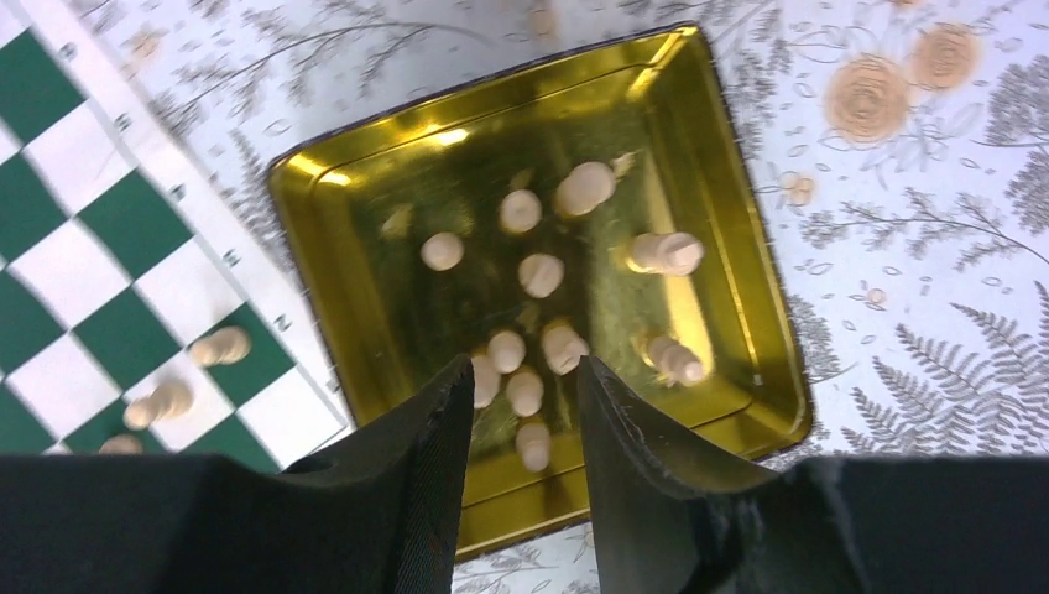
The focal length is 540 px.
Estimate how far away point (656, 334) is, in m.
0.253
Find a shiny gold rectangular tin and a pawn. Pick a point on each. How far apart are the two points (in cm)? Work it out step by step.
Shiny gold rectangular tin: pixel (410, 176), depth ≈ 24.0 cm
Pawn: pixel (220, 349), depth ≈ 22.9 cm
Gap in the image plane ≈ 11.0 cm
Depth gap = 24.0 − 22.9 = 1.1 cm
Distance = √(gap in the image plane² + depth gap²) = √(11.0² + 1.1²) = 11.1 cm
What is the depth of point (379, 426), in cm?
9.4
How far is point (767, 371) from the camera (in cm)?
24.0
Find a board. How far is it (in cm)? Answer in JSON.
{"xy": [136, 269], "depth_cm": 24.1}
